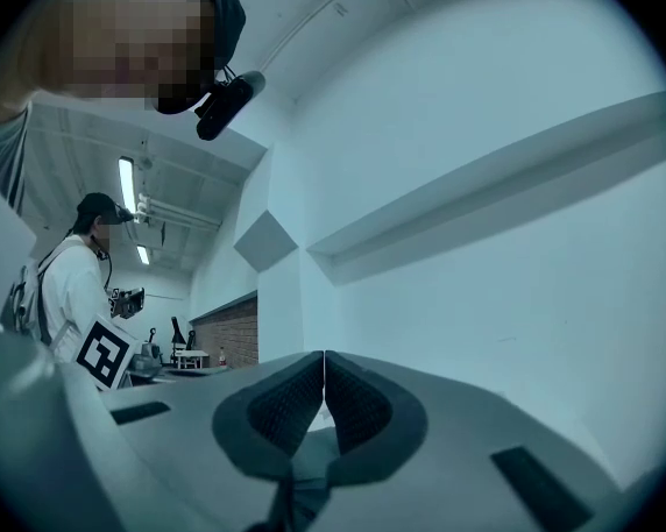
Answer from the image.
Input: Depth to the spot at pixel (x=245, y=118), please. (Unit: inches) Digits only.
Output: 30.9
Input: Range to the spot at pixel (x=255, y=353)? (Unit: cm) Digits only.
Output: 119.4
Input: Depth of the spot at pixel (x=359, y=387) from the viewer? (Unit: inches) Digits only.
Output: 2.9
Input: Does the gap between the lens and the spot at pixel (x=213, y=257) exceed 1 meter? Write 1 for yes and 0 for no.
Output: 1
